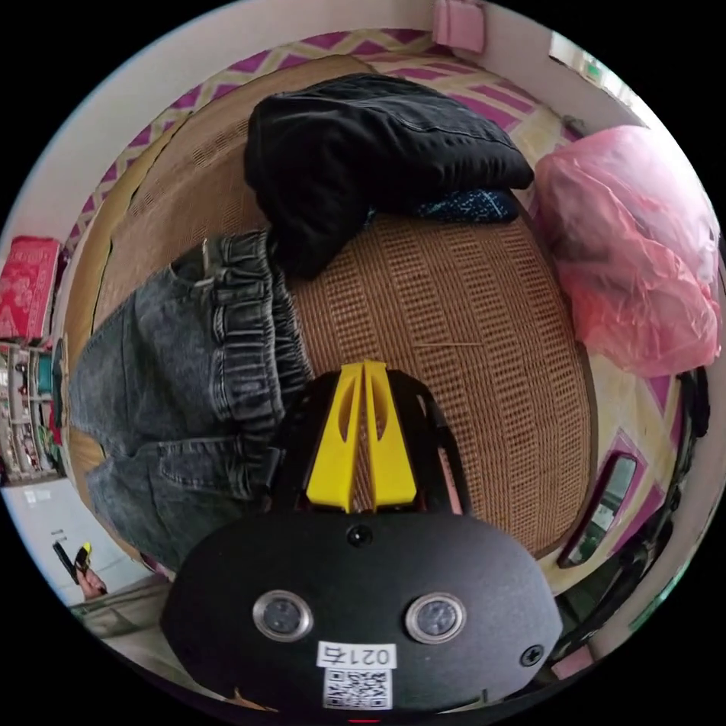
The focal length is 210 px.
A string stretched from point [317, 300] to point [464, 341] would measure 0.127 m.
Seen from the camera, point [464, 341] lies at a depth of 0.162 m.
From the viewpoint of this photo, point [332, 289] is 0.179 m away.
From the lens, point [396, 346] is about 0.168 m away.
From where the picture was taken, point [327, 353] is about 0.178 m away.
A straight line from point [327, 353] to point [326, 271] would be 0.074 m long.
